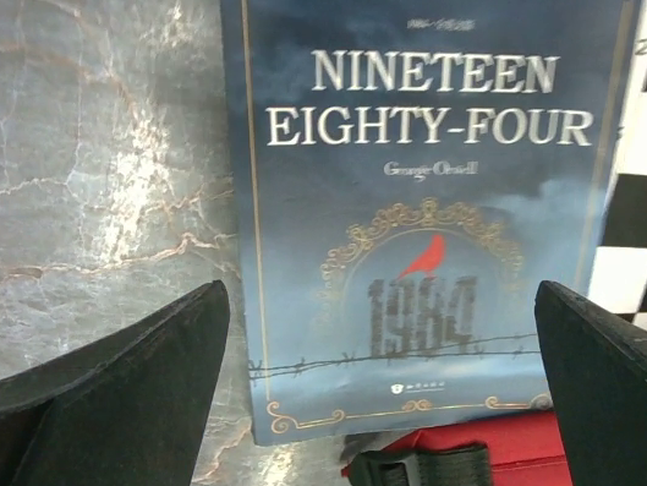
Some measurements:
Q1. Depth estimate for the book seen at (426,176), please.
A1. About 19.7 centimeters.

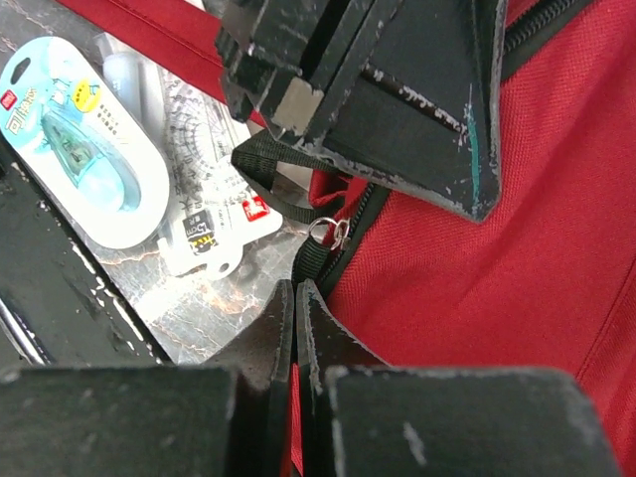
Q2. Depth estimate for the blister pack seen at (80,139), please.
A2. About 24.8 centimeters.

